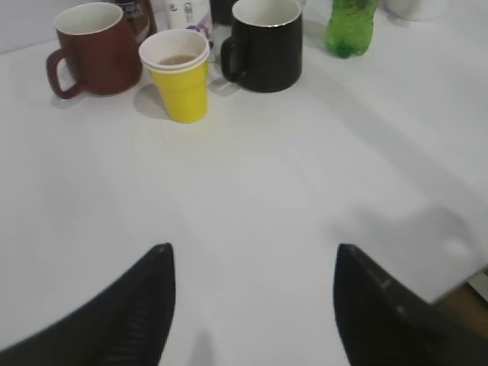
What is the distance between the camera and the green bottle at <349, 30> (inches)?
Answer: 18.8 in
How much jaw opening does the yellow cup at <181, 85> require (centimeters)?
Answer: 5.9 cm
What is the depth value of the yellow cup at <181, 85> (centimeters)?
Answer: 38.5 cm
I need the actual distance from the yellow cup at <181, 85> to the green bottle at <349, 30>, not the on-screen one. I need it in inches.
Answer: 9.3 in
